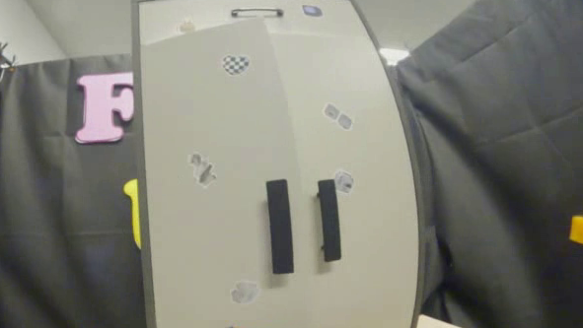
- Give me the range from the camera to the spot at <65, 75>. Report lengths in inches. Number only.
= 38.8
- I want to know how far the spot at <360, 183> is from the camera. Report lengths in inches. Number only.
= 21.4
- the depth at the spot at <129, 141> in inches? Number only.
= 38.0
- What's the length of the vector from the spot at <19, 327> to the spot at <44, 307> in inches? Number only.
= 5.5
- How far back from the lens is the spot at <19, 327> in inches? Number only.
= 23.6
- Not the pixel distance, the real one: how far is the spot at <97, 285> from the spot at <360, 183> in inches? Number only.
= 32.7
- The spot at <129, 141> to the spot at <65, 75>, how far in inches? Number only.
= 18.7
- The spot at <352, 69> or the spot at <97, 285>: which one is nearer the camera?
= spot at <352, 69>
